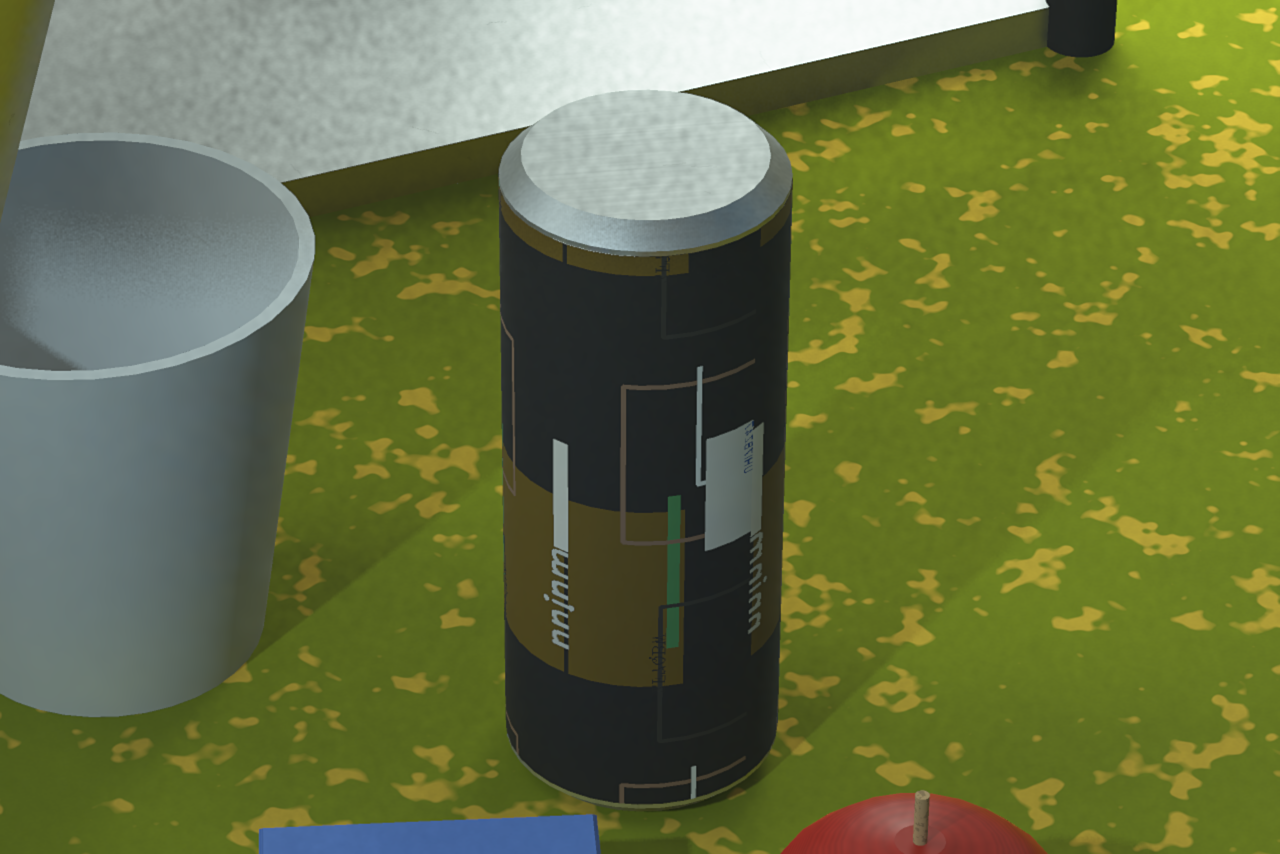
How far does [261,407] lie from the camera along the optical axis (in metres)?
0.917

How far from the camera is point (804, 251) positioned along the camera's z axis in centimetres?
108.9

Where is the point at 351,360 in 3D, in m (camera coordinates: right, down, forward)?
(-0.063, -0.015, 1.052)

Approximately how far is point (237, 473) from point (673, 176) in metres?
0.116

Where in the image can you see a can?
(643, 445)

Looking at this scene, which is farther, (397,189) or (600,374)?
(397,189)

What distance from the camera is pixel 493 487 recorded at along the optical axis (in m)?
1.013

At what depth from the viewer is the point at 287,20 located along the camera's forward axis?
3.779 feet

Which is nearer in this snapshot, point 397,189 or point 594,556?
point 594,556

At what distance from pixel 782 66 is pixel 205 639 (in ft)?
0.846

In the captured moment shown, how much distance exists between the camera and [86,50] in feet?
3.739

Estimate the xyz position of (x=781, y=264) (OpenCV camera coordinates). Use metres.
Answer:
(0.025, -0.029, 0.869)

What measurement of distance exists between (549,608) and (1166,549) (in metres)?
0.158

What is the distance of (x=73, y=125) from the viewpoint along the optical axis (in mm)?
1111

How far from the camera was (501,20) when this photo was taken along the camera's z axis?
115.2 cm

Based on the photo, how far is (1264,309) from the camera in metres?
1.071

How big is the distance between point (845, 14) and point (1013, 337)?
128mm

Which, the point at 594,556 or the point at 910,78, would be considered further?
the point at 910,78
